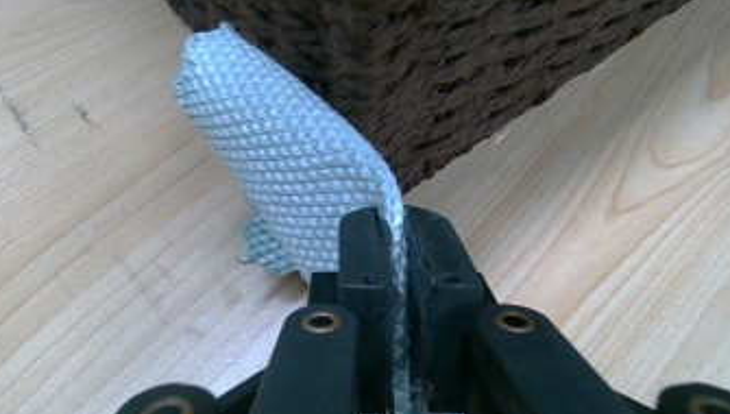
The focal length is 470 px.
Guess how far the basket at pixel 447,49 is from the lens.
0.122 metres

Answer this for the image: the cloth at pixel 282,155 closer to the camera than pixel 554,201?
Yes

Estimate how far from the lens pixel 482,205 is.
0.170 metres

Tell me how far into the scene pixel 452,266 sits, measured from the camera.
0.082 metres

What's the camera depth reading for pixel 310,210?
0.118 metres

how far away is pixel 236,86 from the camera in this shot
0.117 metres

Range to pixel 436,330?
0.078 metres

